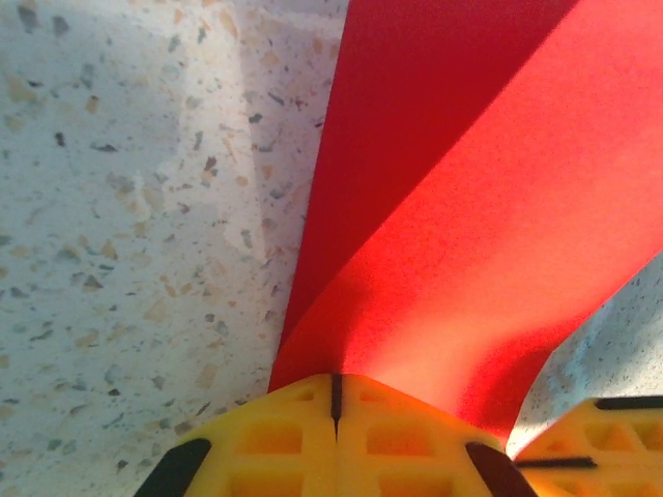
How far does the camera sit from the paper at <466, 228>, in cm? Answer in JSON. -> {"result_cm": 8.4}
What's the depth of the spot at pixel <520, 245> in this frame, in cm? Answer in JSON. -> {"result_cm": 9.4}
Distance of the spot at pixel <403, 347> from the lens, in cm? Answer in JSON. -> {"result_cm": 9.4}
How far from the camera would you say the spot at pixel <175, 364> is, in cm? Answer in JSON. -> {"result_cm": 7.3}
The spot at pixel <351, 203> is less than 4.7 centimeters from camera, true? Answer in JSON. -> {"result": false}
